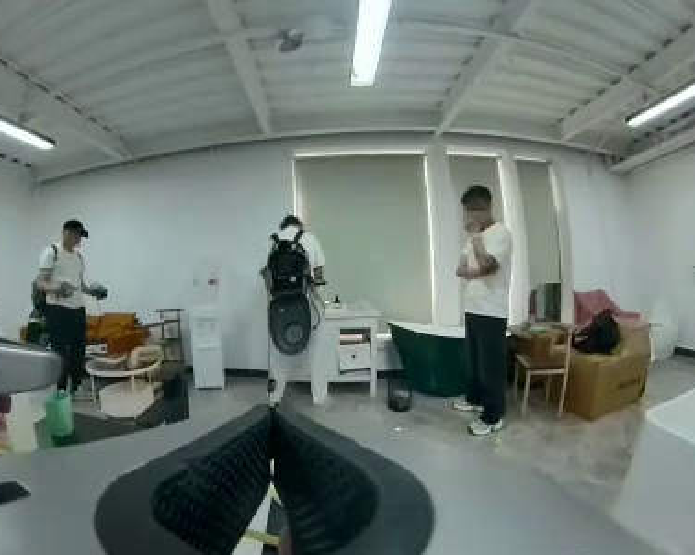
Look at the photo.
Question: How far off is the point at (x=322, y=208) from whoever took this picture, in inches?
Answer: 135.5 inches.

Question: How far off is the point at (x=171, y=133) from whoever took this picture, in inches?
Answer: 112.9 inches.

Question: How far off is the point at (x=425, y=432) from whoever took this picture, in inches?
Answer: 82.3 inches.

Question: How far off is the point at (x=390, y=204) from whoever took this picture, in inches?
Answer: 140.7 inches.

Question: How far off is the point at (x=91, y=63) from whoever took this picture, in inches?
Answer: 53.4 inches.

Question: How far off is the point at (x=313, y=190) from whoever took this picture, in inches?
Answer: 134.9 inches.

